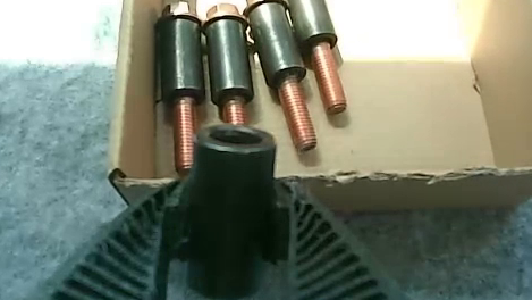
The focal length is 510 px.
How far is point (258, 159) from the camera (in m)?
0.117
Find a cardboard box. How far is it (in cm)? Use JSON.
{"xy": [464, 115], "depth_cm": 22.0}
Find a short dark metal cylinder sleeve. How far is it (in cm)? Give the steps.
Pixel: (264, 10)
Edge pixels: (254, 42), (291, 31)
Span in the image = √((291 − 254)² + (42 − 31)²) = 39 px
Actual span ≈ 1.7 cm
Depth = focal length × actual span ÷ span in the image = 510 × 1.7 ÷ 39 = 22.2 cm
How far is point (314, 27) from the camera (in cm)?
22.1
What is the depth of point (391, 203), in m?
0.188
